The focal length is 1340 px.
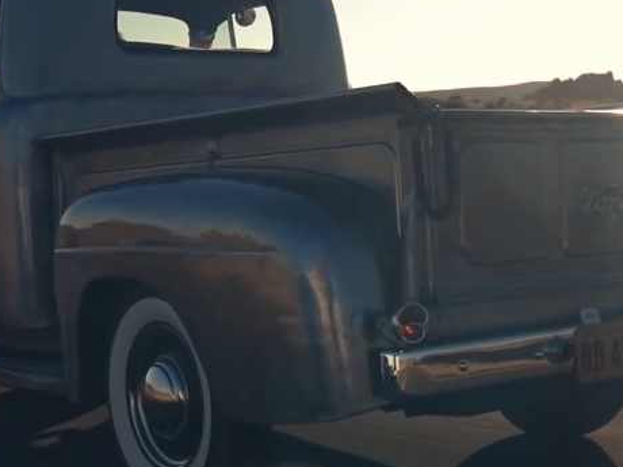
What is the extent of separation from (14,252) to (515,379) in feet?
8.26

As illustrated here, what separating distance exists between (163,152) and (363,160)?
3.37ft

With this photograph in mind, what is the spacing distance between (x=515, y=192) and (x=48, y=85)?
8.41ft

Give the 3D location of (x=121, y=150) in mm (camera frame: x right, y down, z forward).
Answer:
(-792, -344, 5550)

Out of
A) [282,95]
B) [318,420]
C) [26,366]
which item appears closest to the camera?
[318,420]

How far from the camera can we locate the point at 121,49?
21.8 ft

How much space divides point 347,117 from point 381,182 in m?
0.26

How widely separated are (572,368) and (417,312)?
0.72 meters

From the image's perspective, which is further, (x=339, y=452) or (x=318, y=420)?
(x=339, y=452)

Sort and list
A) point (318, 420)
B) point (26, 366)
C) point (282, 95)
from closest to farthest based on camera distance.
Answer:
1. point (318, 420)
2. point (26, 366)
3. point (282, 95)

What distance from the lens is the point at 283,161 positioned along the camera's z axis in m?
4.90

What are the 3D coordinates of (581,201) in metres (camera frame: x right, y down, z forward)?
(1.03, -0.13, 5.16)

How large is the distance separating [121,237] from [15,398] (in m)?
3.01

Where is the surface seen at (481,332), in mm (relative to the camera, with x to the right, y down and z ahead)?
(603, 350, 4808)

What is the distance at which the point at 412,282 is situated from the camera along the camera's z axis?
15.0ft

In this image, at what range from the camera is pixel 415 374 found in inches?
173

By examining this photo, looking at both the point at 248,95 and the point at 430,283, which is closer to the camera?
the point at 430,283

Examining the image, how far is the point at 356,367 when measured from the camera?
4415 mm

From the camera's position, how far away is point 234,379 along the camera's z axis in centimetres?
466

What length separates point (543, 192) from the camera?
502 cm

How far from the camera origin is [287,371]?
446 cm

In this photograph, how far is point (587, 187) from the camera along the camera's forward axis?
518 centimetres

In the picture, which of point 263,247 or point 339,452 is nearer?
point 263,247
